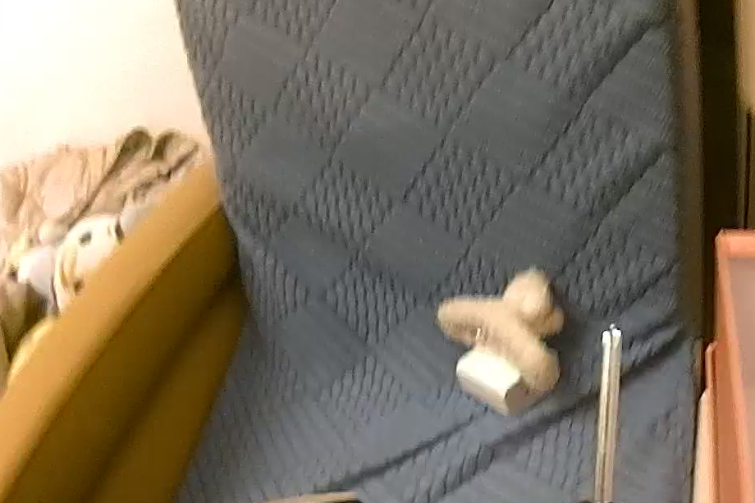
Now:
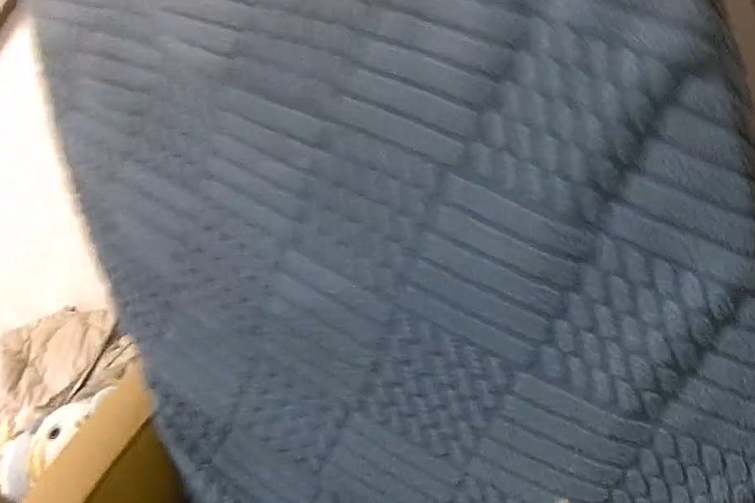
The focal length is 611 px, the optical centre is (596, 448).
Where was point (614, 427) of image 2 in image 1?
[572, 223]
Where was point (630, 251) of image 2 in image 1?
[598, 118]
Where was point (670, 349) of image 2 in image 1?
[613, 178]
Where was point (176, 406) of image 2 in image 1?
[246, 196]
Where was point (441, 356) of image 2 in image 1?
[468, 171]
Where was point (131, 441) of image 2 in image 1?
[198, 227]
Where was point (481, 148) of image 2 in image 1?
[518, 48]
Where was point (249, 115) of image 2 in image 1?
[359, 1]
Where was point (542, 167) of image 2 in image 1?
[553, 65]
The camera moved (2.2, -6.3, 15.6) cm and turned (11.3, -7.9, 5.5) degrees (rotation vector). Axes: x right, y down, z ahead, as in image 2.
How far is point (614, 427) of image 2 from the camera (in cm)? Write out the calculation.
Same point in image 1: (572, 223)
Lens distortion: too large to triangulate
Estimated depth ≈ 25.8 cm
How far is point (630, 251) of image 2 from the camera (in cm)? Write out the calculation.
Same point in image 1: (598, 118)
Lens distortion: too large to triangulate
Estimated depth ≈ 21.5 cm
